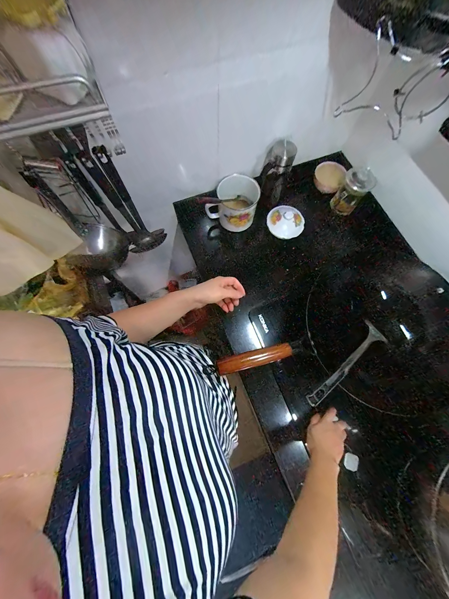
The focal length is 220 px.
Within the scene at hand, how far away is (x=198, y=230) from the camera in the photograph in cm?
79.3

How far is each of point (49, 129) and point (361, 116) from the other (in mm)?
759

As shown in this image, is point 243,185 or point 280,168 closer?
point 280,168

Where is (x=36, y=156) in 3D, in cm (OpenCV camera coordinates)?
(-27.8, -21.0, 32.7)

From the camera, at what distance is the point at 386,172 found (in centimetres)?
61.5

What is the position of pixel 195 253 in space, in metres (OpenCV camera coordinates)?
(-0.113, -0.180, 0.872)

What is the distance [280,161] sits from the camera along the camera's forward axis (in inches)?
23.30

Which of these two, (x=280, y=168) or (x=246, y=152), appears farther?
(x=246, y=152)

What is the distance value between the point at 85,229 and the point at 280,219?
545mm

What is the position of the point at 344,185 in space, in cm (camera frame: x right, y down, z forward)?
(37.9, -36.2, 70.3)

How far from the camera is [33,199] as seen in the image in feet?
1.242

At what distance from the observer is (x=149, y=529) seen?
0.621 ft

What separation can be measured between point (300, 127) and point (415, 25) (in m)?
0.309

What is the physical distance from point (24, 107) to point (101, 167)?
0.360 feet

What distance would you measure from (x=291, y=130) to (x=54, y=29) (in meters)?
0.595

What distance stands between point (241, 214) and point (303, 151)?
0.302 m

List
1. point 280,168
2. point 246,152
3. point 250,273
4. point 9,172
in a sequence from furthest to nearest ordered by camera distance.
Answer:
point 250,273
point 246,152
point 280,168
point 9,172

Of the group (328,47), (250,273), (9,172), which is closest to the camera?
(9,172)

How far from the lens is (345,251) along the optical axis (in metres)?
0.656

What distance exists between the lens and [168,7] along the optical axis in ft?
0.966

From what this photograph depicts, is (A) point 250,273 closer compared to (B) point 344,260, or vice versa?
(B) point 344,260

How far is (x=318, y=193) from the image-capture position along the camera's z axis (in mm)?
764

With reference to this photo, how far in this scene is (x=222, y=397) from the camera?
432 mm
